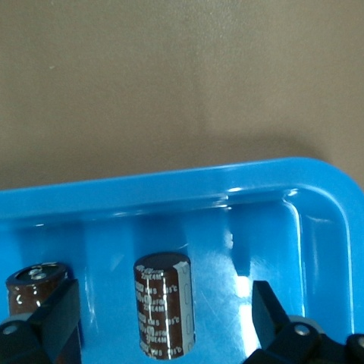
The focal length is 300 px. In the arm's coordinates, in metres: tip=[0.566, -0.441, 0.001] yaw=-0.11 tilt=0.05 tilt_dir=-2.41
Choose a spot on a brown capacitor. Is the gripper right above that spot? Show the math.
Brown capacitor: at (164, 304)
Going straight down, the gripper lands at: (166, 296)
Error right in the picture ≈ 0.002 m
Error up in the picture ≈ 0.006 m, ignoring height (the point only appears below the landing spot because of the viewpoint)
Picture right, in the arm's axes = (cos(yaw), sin(yaw)) = (cos(-0.11), sin(-0.11)) = (0.994, -0.110)
Picture up, in the arm's axes = (-sin(yaw), cos(yaw)) = (0.110, 0.994)
Move = error right · picture right + error up · picture up = 0.002 · (0.994, -0.110) + 0.006 · (0.110, 0.994) = (0.003, 0.006) m
Target = tip + move = (0.566, -0.441) + (0.003, 0.006) = (0.569, -0.435) m
Distance to move = √(0.003² + 0.006²) = 0.007 m
Lined up (within 0.02 m)? 0.007 < 0.02, so yes
